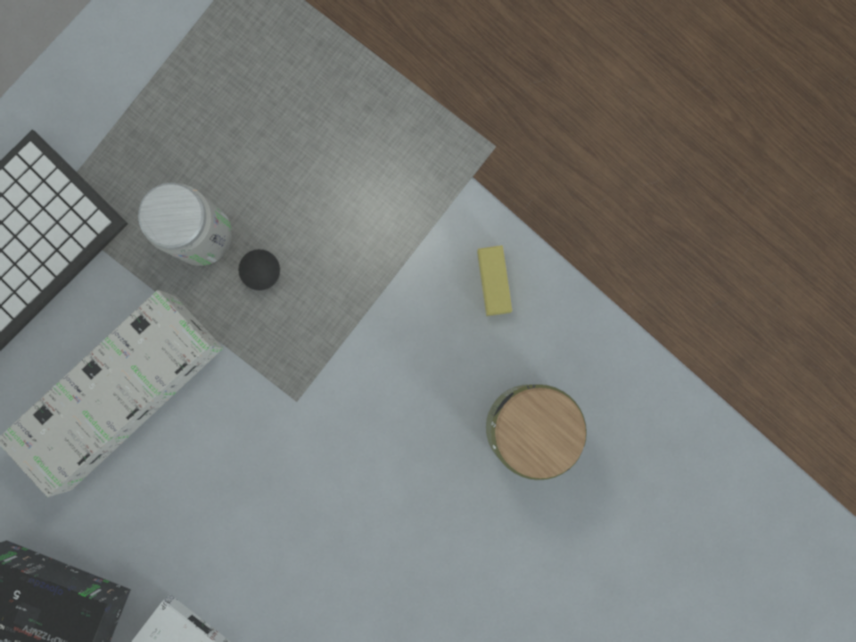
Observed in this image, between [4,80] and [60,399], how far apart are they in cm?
82.6

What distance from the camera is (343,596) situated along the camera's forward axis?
3.503 ft

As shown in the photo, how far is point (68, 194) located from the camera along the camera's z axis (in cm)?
107.3

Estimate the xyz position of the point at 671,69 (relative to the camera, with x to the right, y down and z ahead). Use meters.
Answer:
(0.420, -0.434, 1.920)

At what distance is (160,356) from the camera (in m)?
1.013

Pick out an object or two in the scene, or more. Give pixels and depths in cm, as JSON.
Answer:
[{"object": "block", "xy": [494, 280], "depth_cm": 105.7}, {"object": "box", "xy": [109, 394], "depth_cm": 101.1}]

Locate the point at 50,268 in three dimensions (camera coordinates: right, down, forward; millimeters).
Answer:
(-362, -50, 1069)

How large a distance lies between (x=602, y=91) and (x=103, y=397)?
118.0 centimetres

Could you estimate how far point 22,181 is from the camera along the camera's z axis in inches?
42.30

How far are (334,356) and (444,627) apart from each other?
0.280 meters

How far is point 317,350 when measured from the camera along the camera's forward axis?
1.080 m

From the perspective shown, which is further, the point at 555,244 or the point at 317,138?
the point at 555,244

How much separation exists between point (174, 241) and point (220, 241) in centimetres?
8.3

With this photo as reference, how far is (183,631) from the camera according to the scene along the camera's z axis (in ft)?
3.404

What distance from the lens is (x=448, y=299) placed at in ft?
3.556

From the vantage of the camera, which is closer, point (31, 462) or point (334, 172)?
point (31, 462)

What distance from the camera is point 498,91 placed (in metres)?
1.920

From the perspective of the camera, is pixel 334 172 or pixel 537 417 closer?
pixel 537 417
